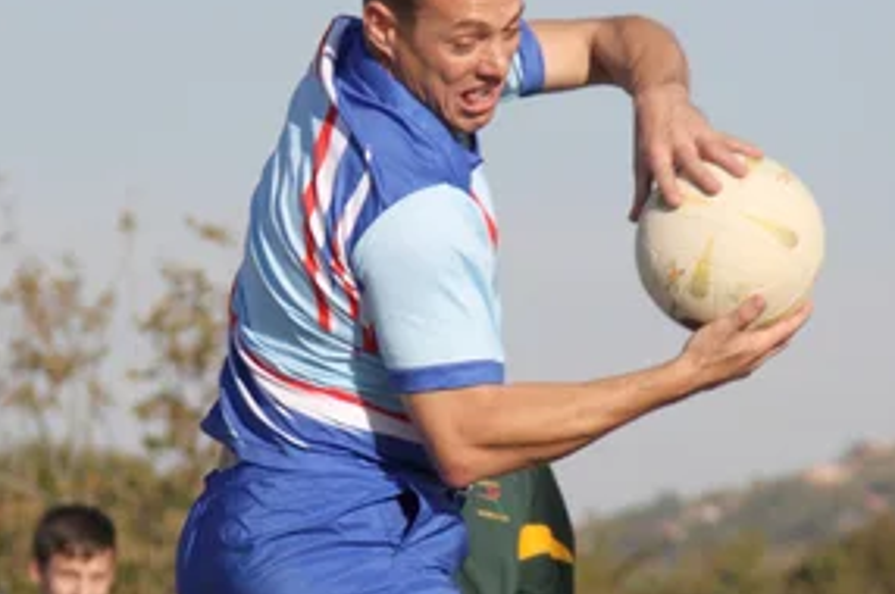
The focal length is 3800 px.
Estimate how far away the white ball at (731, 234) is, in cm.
649.2
